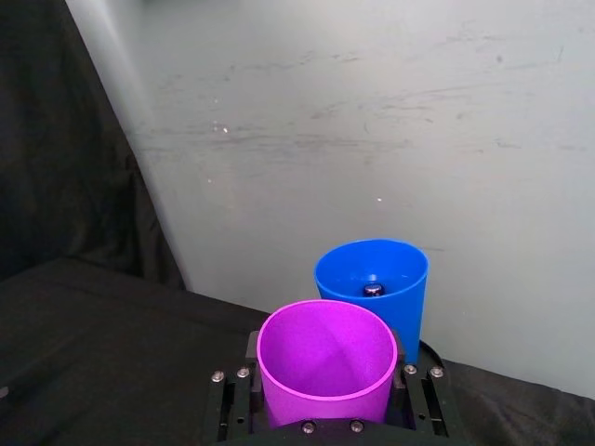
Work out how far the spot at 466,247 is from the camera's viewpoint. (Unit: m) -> It's roughly 0.613m from the lens.
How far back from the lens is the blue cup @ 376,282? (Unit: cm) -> I'd say 22.9cm.
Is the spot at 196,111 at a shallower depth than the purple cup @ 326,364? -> no
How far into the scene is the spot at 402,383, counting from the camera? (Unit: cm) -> Somewhere near 13.7cm.
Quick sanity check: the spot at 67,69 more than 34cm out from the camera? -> yes
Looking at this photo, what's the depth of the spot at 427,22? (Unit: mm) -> It's 502mm away.
